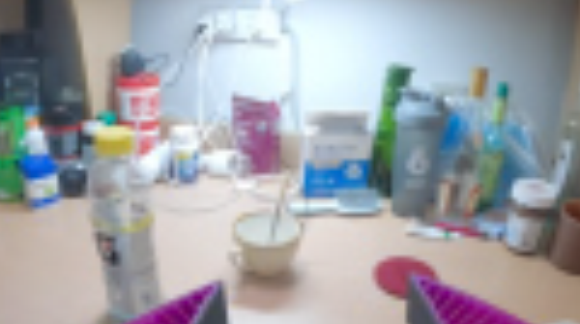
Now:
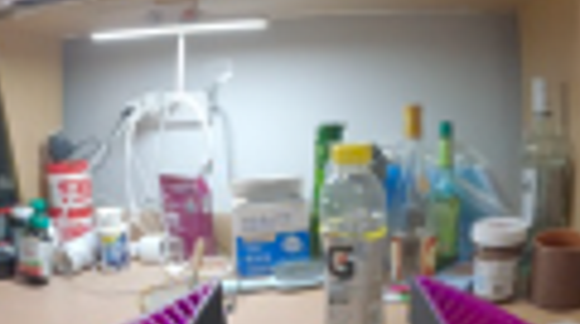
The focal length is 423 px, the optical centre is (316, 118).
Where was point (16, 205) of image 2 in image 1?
[87, 120]
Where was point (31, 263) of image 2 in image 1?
[104, 183]
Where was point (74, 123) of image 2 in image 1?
[143, 33]
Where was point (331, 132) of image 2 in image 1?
[400, 76]
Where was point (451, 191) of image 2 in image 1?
[499, 145]
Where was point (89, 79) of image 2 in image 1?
out of view
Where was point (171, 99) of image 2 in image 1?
[243, 17]
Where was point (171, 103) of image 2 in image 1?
[242, 21]
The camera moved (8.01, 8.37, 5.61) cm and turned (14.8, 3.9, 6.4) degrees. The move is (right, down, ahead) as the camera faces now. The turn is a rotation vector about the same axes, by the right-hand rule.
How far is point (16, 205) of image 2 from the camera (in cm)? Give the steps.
In image 1: (87, 120)
Lens distortion: too large to triangulate
Depth by eye ≈ 67.7 cm
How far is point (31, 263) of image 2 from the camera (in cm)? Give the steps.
In image 1: (104, 183)
Lens distortion: too large to triangulate
Depth by eye ≈ 55.2 cm
